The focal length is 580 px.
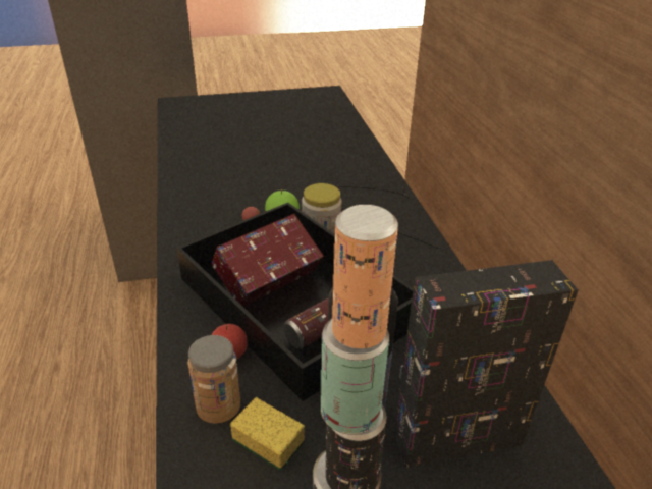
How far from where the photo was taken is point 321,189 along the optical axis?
1.218m

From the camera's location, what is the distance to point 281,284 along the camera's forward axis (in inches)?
42.82

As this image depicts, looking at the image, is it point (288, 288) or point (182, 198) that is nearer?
point (288, 288)

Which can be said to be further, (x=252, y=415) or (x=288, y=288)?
(x=288, y=288)

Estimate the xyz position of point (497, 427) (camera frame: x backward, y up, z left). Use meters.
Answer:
(-0.792, -0.249, -0.234)

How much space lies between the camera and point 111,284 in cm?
236.0

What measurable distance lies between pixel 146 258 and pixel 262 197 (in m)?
1.128

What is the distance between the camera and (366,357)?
54.8 centimetres

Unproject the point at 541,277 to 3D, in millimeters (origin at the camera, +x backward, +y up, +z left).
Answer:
(-677, -39, -251)

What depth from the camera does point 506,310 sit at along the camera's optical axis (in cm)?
65.6

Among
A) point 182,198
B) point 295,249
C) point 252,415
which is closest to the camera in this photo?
point 252,415

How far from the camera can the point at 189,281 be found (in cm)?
109.0

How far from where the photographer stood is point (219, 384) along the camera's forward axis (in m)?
0.802

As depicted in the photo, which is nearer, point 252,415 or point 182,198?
point 252,415

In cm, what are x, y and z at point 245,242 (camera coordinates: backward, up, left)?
(-105.1, 0.3, 14.7)

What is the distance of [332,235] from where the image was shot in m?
1.120

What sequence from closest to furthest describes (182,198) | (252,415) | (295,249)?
1. (252,415)
2. (295,249)
3. (182,198)

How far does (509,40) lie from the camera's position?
55.72 inches

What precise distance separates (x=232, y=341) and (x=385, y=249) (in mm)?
504

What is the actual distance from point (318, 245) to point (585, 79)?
62.8 cm

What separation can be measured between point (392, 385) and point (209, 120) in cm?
109.2

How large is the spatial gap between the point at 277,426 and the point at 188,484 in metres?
0.138

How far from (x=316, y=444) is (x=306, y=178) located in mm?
766
